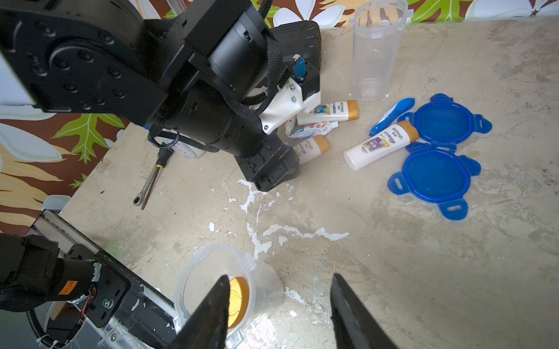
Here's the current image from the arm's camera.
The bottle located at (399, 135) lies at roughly thirty-three centimetres from the camera.
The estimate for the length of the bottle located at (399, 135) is twelve centimetres.
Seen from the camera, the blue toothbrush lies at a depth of thirty-six centimetres.
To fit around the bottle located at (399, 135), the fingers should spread four centimetres.
